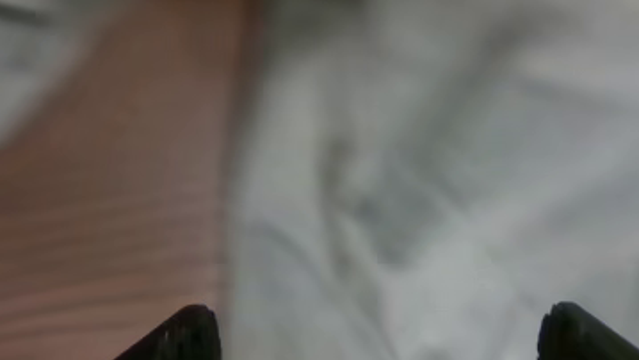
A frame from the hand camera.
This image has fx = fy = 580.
The point at (168, 286) has a depth from the camera of 21.2 centimeters.
The depth of the point at (469, 200) is 20.5 centimeters.
The estimated depth of the point at (324, 97) from the camera is 19.3 centimeters.
The estimated distance from the point at (371, 284) to the point at (168, 286) is 7.1 centimeters.
